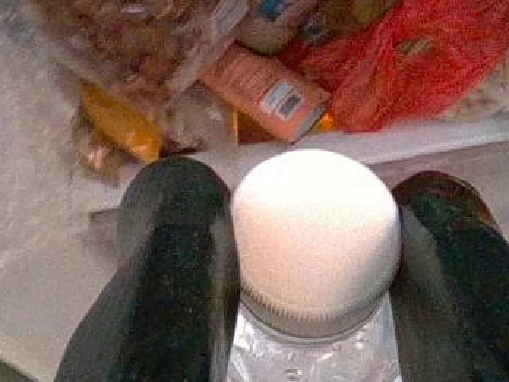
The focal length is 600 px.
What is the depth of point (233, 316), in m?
0.084
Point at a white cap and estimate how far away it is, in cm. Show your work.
Position in the image: (316, 220)
Edge pixels: (306, 150), (331, 336)
Span in the image = sqrt((331 - 306)^2 + (336 - 150)^2) = 188 px
Physical span ≈ 2.9 cm
Distance = focal length * physical span / span in the image = 600 * 2.9 / 188 = 9.3 cm
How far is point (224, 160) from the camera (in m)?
0.470
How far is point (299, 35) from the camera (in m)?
0.489
